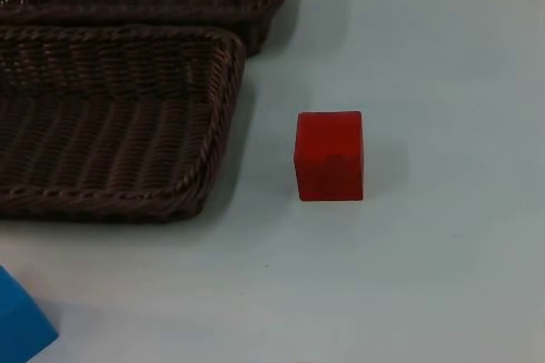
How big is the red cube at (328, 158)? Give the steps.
True size ≈ 6.6 cm
Opposite edges: (328, 112), (328, 200)
Size in pixels = 200 - 112 = 88 px
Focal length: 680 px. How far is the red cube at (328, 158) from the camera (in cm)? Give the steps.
Distance from the camera = focal length × true size / size in pixels = 680 × 6.6 / 88 = 51.0 cm
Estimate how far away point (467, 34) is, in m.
0.65
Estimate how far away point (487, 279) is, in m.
0.47
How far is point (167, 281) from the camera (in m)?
0.48
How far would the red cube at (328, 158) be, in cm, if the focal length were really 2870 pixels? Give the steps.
Distance from the camera = focal length × true size / size in pixels = 2870 × 6.6 / 88 = 215.2 cm
